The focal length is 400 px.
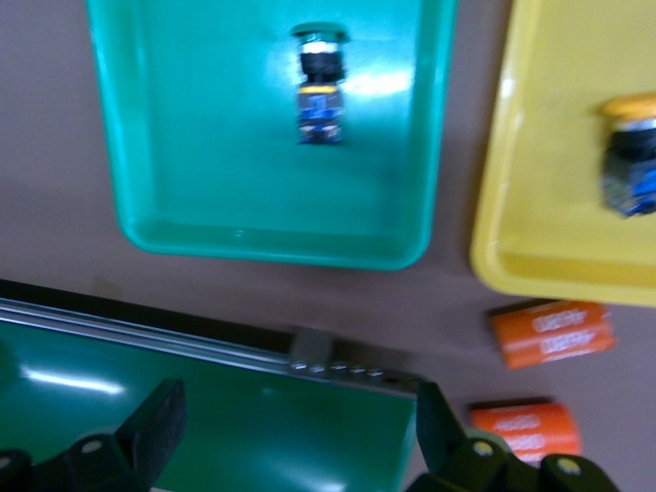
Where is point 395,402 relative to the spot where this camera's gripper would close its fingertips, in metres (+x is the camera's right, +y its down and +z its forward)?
(0.061, 0.060, 0.141)

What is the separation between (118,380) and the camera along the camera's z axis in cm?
32.2

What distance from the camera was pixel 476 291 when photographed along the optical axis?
13.37 inches

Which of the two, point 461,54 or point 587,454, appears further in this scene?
point 587,454

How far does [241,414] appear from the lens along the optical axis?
0.322 metres

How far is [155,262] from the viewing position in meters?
0.362

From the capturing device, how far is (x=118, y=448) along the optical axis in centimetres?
10.8

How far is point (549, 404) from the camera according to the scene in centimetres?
36.1

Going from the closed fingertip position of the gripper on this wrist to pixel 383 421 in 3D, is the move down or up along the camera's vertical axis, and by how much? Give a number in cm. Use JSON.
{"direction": "down", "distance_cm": 7.8}

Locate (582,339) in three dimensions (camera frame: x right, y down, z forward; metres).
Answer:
(0.195, 0.071, 0.304)

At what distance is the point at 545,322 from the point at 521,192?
0.343 ft

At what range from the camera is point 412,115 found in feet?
0.965

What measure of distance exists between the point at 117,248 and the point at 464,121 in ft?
1.040

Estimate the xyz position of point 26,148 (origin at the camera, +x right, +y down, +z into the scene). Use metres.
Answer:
(-0.262, -0.086, 0.338)

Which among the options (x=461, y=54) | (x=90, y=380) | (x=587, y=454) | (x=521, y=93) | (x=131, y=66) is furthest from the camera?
(x=587, y=454)

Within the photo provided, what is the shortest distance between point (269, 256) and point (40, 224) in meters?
0.222

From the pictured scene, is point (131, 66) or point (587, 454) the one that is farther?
point (587, 454)

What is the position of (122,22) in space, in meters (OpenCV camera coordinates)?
(-0.153, -0.166, 0.288)

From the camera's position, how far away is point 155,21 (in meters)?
0.294

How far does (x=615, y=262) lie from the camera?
318 mm

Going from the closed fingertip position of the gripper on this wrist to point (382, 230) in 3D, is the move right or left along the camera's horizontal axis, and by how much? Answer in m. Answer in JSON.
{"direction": "right", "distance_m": 0.054}

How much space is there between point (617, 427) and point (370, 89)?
0.383 m

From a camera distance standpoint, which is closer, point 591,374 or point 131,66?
point 131,66

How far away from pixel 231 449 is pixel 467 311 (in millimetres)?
236

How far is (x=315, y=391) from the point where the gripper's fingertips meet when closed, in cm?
15.3

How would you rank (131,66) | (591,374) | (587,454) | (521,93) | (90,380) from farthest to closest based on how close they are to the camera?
(587,454) → (591,374) → (90,380) → (131,66) → (521,93)

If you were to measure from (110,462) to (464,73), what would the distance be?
29.9 centimetres
